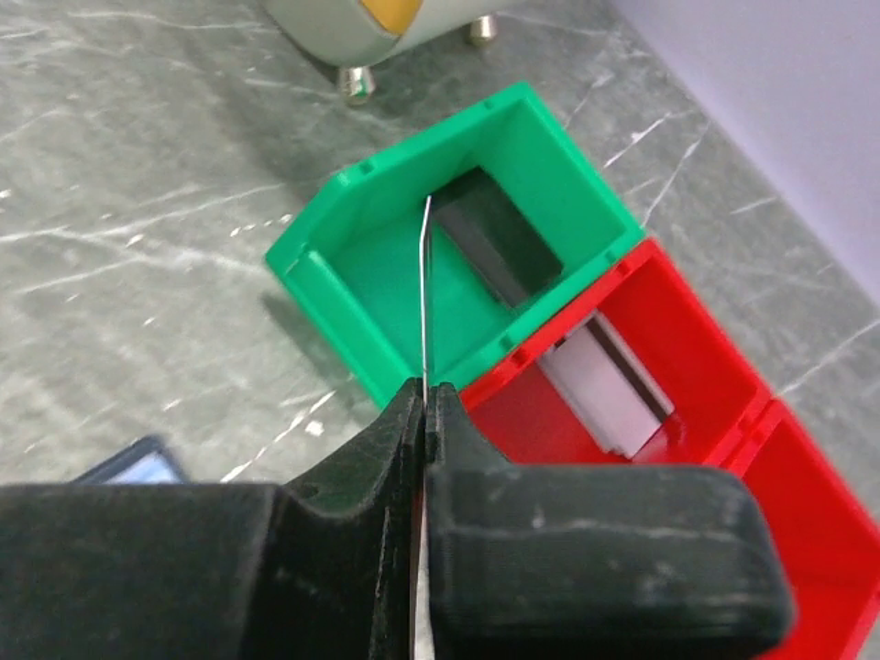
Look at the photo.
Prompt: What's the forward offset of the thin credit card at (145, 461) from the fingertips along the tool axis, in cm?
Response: That'd be 3.3 cm.

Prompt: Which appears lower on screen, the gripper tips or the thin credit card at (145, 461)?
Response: In the shot, the thin credit card at (145, 461) appears lower than the gripper tips.

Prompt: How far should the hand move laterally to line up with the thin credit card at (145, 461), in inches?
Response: Best guess: 5.7 in left.

